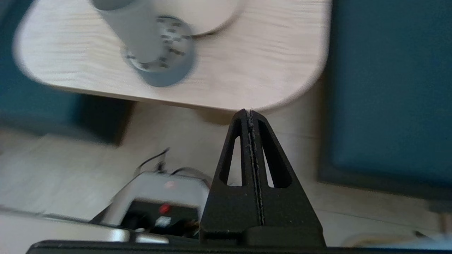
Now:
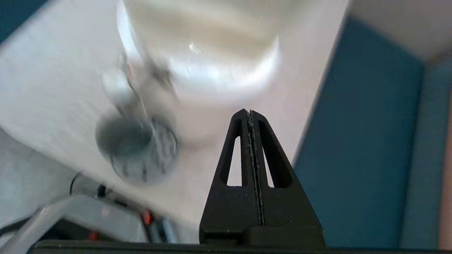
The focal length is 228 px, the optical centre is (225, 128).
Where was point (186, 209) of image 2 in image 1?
[221, 94]
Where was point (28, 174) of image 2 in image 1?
[101, 180]
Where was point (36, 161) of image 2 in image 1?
[104, 168]
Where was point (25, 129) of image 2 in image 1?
[56, 75]
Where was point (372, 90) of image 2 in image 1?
out of view
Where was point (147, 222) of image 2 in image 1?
[210, 182]
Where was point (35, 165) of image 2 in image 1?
[104, 171]
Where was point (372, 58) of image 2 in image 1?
out of view
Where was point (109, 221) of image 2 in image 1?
[175, 191]
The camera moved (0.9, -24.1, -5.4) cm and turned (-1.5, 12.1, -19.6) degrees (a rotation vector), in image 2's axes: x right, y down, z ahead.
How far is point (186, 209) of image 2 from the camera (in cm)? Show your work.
In image 1: (221, 94)
Lens distortion: small
With the camera's turn undone = (221, 94) rotated by (1.5, -12.1, 19.6) degrees = (186, 80)
Disparity in y = 80 - 209 = -129 px
Pixels from centre = 80 - 128 = -48 px
Depth = (focal length · move down - pixels from centre · move ahead) / disparity = (228 · (-24.1) - (-48) · (-5.4)) / (-129) = (-5494.8 - 259.2) / (-129) = -5754 / (-129) = 44.6 cm
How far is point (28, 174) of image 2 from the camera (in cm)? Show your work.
In image 1: (101, 180)
Lens distortion: small
With the camera's turn undone = (101, 180) rotated by (1.5, -12.1, 19.6) degrees = (19, 121)
Disparity in y = 121 - 174 = -53 px
Pixels from centre = 121 - 128 = -7 px
Depth = (focal length · move down - pixels from centre · move ahead) / disparity = (228 · (-24.1) - (-7) · (-5.4)) / (-53) = (-5494.8 - 37.8) / (-53) = -5532.6 / (-53) = 104.4 cm
